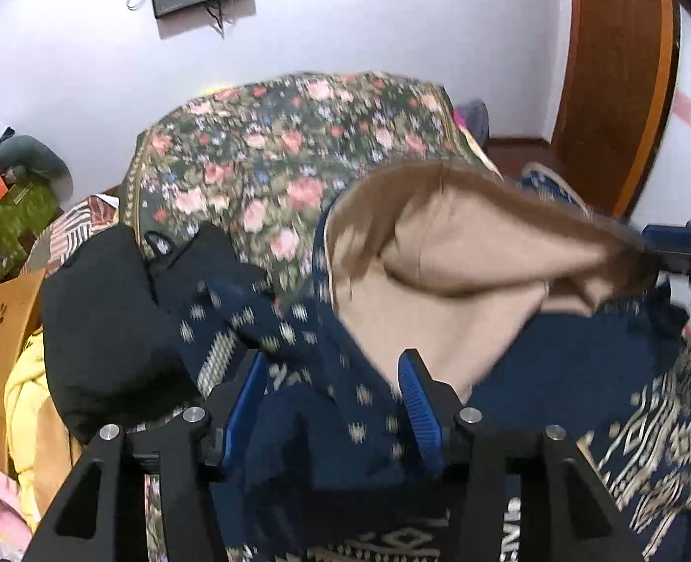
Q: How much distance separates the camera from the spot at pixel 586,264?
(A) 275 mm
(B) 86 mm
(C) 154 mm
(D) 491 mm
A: C
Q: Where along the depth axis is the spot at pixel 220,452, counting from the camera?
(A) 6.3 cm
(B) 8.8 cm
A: A
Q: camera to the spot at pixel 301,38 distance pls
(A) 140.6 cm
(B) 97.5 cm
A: B
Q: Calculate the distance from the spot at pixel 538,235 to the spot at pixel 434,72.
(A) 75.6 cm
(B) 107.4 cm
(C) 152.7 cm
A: C
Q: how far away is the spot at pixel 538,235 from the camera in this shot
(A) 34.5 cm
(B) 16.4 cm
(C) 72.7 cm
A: B
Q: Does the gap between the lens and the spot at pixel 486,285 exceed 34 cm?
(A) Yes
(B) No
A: B
